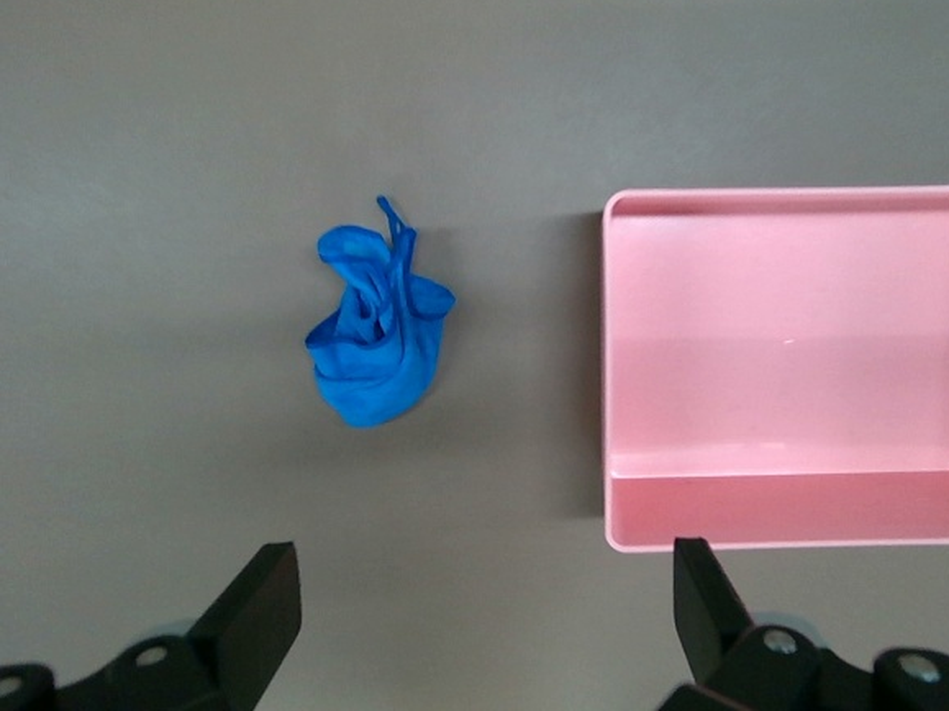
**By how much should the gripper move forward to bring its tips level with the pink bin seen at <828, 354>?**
Approximately 33.8 centimetres.

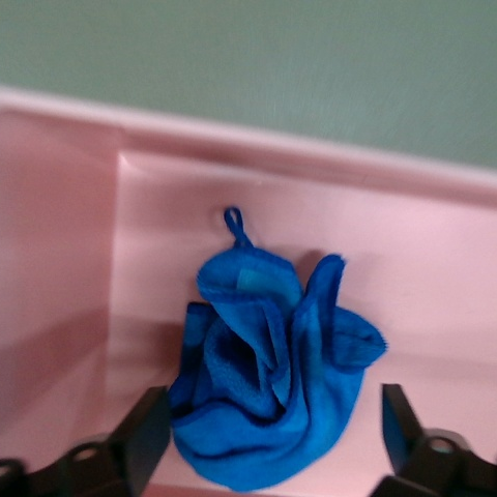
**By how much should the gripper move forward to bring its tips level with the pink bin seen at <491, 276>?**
Approximately 8.4 centimetres.

